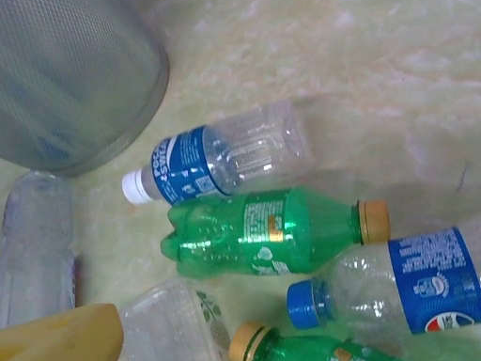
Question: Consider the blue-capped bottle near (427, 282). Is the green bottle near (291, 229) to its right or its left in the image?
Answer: left

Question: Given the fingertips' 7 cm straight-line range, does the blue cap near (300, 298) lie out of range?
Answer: Yes.

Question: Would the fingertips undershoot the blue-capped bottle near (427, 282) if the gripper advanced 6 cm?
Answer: Yes.

